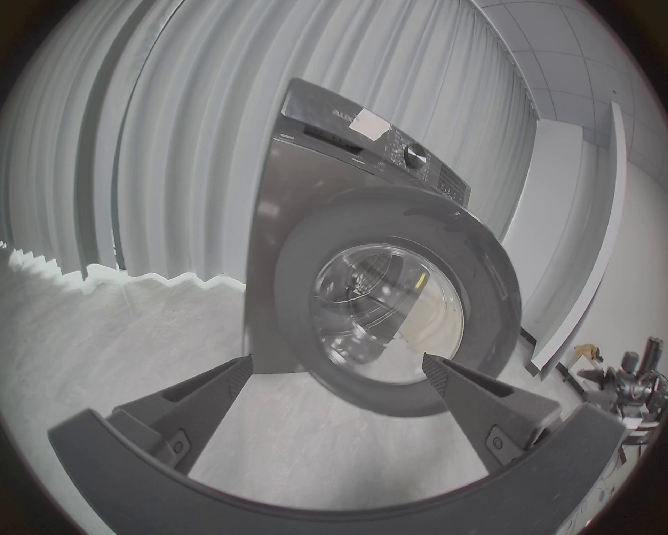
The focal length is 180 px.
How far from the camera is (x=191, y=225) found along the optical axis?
739 mm

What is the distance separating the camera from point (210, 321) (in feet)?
2.294

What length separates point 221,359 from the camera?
570mm

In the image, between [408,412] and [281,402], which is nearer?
[408,412]

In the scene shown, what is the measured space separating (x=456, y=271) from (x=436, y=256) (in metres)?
0.036

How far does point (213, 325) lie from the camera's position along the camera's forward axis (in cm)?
68.5

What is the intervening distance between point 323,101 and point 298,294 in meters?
0.381

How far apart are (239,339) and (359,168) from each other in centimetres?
76.0

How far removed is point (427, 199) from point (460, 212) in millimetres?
45

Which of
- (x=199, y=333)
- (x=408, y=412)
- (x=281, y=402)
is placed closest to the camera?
(x=408, y=412)

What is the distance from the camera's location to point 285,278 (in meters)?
0.376

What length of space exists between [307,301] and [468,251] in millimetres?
313

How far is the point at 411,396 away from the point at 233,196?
3.158 feet

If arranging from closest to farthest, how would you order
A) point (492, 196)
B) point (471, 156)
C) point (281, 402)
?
1. point (281, 402)
2. point (471, 156)
3. point (492, 196)

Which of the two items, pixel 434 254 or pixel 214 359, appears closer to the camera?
pixel 434 254

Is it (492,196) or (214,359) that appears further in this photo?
(492,196)

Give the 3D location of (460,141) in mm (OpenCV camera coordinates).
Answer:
(909, -893, 950)

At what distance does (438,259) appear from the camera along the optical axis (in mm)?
239

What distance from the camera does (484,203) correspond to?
1329mm

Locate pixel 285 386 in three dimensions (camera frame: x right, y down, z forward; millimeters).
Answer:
(-175, 436, 572)

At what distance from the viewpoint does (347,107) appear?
0.267m

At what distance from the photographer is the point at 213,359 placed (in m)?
0.554

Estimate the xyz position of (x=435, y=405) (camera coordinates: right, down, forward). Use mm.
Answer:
(202, 273, 269)
